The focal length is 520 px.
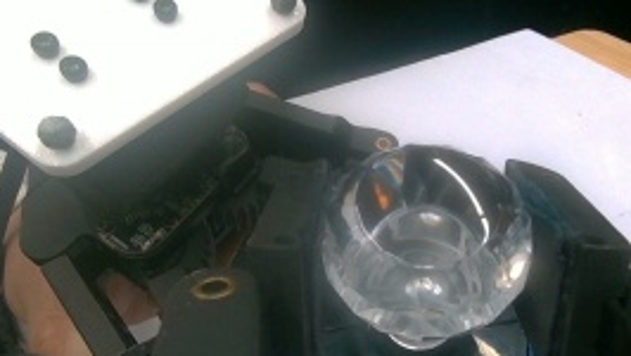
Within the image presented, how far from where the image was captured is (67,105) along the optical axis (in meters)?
0.10

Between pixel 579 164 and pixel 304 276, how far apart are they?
35.5cm

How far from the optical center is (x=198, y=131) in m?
0.14

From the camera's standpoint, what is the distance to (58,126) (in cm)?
9.2

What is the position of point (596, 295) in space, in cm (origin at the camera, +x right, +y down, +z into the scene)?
(4.1, 1.7, 7.0)

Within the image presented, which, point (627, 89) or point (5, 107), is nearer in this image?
point (5, 107)

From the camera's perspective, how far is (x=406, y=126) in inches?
17.24

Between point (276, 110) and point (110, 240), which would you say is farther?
point (276, 110)

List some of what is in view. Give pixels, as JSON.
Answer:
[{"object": "clear knob", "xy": [425, 245]}]

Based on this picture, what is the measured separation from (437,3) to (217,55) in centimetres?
120.0

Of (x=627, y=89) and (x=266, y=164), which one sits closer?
(x=266, y=164)

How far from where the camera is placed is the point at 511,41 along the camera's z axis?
546 mm

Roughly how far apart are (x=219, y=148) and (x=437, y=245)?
0.08 metres

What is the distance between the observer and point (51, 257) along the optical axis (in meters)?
0.14

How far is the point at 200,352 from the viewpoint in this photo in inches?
2.30

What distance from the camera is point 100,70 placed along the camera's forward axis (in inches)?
3.94

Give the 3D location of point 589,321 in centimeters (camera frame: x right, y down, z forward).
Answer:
(4.0, 2.1, 7.1)
